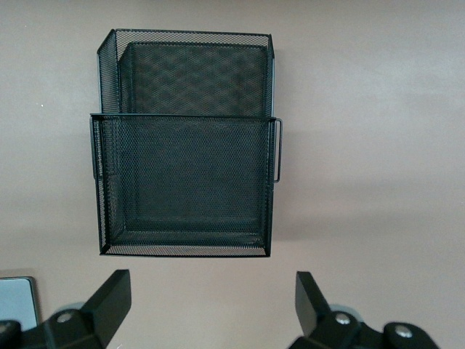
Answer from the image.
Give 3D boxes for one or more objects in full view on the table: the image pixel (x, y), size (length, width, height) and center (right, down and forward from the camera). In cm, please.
black metal mesh basket: [186, 135]; [35.3, 26.0, 14.0]; [-6.6, -5.7, 45.6] cm

